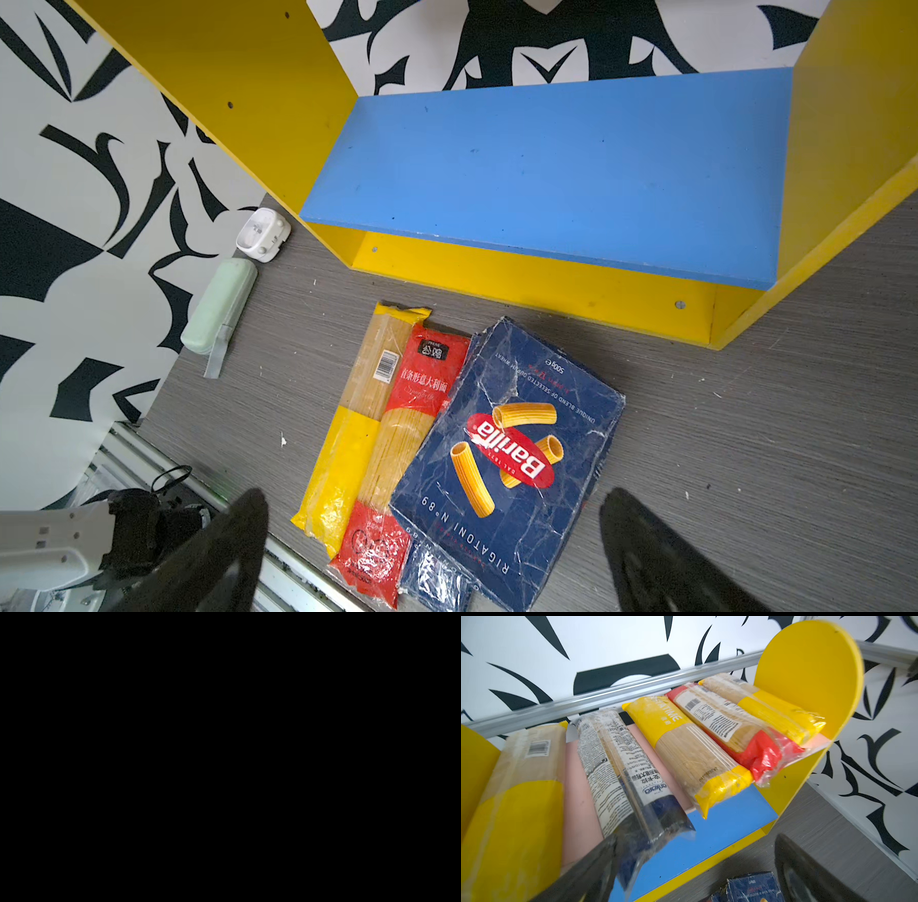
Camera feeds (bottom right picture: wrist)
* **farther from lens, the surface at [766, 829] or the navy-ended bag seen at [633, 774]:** surface at [766, 829]
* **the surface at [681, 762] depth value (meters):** 0.203
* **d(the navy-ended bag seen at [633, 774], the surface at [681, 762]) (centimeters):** 5.9
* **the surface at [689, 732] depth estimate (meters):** 0.235
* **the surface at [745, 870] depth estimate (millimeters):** 488
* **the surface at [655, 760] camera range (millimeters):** 246
